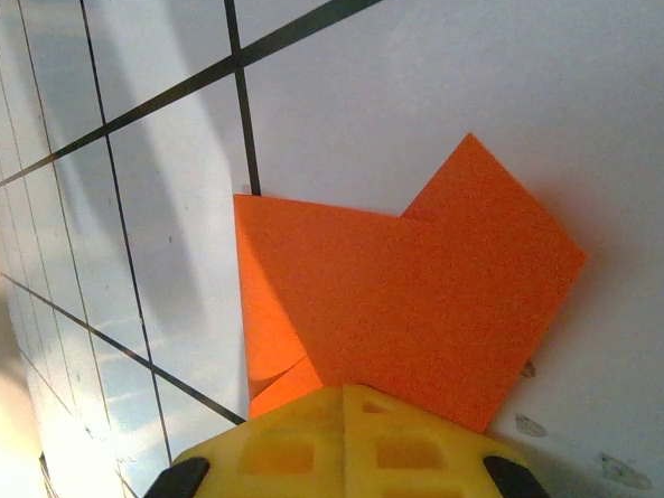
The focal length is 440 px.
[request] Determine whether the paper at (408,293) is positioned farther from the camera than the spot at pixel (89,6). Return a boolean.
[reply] false
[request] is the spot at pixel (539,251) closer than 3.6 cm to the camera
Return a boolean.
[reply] false
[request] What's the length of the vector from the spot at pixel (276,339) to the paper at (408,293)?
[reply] Looks like 4.2 cm.
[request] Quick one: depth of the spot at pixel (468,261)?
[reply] Looks like 6.5 cm.
